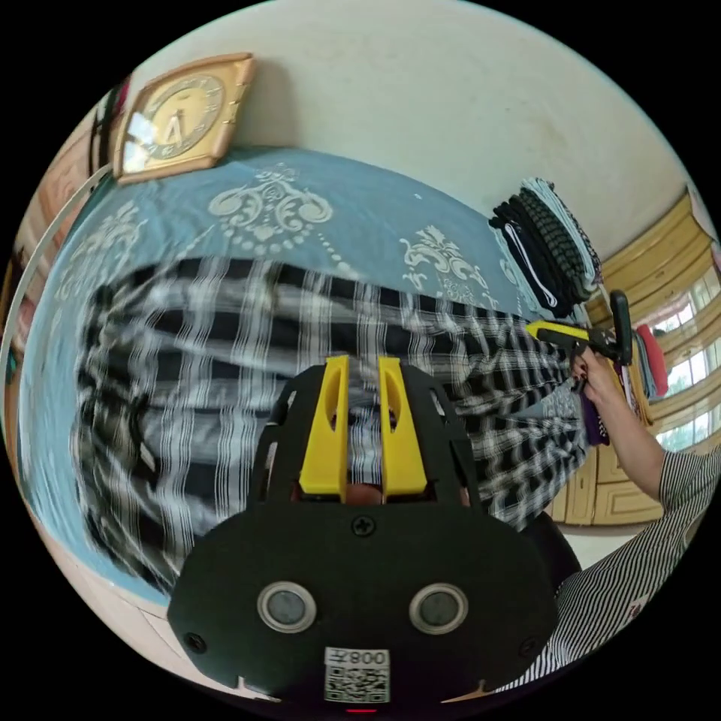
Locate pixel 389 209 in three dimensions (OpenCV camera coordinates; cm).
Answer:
(8.0, -47.5, 53.2)

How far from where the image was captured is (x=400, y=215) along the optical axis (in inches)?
21.34

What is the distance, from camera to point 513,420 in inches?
17.60

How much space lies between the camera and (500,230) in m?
0.758

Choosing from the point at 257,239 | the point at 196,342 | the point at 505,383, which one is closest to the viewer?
the point at 196,342

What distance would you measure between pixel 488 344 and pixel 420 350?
230 mm

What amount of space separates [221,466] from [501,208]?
1346 millimetres

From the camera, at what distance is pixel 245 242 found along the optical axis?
0.354 metres

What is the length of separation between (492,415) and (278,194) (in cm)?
76.7

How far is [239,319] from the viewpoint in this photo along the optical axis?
12.01 inches

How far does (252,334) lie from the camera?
306 millimetres

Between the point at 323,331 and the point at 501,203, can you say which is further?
the point at 501,203

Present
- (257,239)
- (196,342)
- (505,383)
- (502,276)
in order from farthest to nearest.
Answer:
(502,276)
(505,383)
(257,239)
(196,342)

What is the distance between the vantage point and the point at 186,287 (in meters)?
0.282

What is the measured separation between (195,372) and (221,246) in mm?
267

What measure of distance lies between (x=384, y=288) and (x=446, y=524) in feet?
1.441

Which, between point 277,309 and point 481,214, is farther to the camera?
point 481,214

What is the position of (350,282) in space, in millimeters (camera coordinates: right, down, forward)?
(-25, -172, 405)

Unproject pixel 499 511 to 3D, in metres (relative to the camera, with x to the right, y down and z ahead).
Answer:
(0.308, 0.326, 0.353)

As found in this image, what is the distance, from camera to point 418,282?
476 mm

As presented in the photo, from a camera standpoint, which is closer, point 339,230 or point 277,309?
point 277,309

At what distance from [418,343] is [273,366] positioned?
27.3 cm

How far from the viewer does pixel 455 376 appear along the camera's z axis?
42.0 cm
